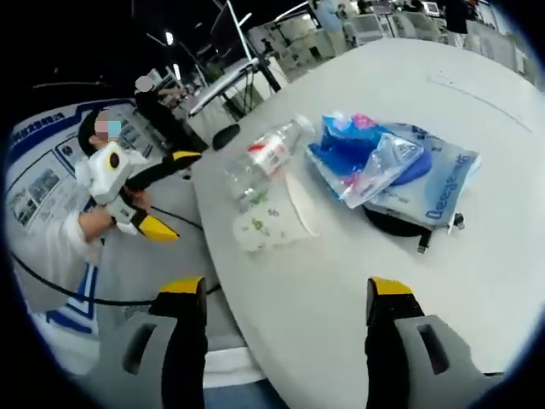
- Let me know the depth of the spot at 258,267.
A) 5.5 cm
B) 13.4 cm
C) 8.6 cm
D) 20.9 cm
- D) 20.9 cm
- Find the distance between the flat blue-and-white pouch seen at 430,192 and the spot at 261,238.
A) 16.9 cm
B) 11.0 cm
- A) 16.9 cm
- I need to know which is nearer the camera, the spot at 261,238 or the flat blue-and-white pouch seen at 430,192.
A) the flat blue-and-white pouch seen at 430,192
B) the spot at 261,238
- A) the flat blue-and-white pouch seen at 430,192
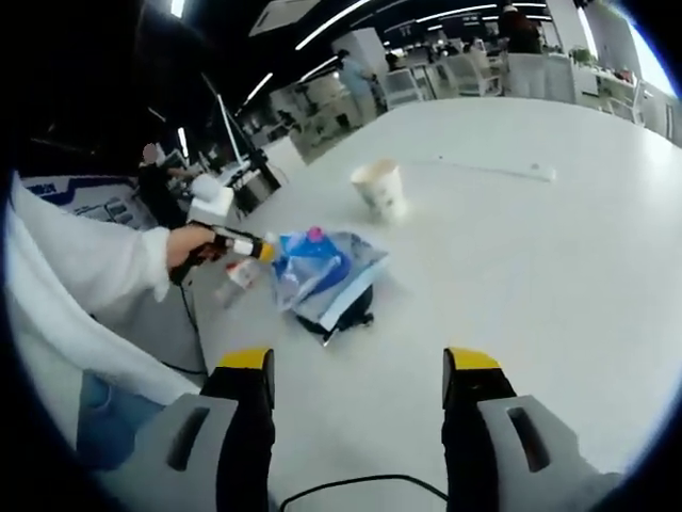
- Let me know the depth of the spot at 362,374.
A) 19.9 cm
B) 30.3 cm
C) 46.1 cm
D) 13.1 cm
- A) 19.9 cm
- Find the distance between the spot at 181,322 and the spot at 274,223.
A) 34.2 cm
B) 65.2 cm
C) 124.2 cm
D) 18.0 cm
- A) 34.2 cm
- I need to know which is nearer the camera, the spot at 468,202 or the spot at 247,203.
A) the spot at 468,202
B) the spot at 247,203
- A) the spot at 468,202
